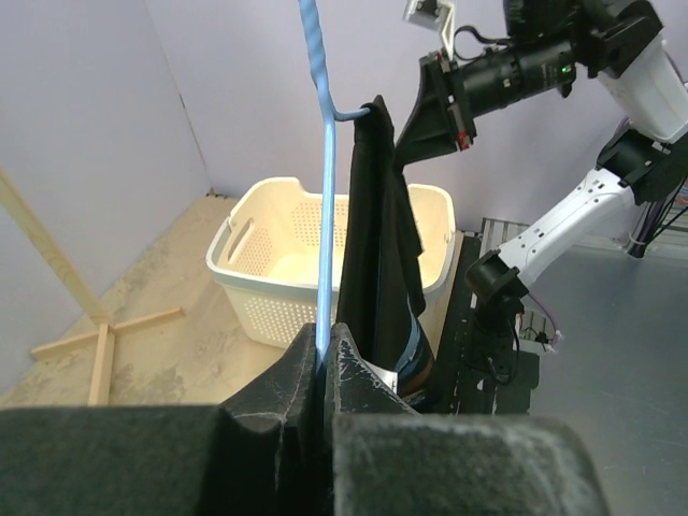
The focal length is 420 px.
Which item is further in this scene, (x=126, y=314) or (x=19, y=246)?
(x=126, y=314)

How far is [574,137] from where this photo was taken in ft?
2.533

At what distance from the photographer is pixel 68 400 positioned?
70.1cm

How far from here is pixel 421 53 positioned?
0.760 meters

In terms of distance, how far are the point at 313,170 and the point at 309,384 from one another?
96.2 centimetres

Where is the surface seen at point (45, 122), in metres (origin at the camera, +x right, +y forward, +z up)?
(-0.531, 0.723, 0.244)

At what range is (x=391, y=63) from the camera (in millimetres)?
791

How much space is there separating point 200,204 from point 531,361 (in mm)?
869

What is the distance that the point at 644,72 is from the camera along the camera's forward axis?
0.449 metres

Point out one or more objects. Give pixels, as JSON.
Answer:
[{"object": "shirt", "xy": [381, 247]}]

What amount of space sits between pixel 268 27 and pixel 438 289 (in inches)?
24.61

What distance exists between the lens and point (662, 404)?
60.9 centimetres

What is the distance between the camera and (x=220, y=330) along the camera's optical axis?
0.786 metres

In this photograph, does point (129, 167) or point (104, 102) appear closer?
point (104, 102)

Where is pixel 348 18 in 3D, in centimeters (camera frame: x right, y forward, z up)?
(-0.1, 76.1, 44.5)

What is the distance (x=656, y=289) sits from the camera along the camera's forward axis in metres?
0.766

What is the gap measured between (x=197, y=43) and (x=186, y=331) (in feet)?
2.001

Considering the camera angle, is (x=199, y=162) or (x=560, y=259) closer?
(x=560, y=259)
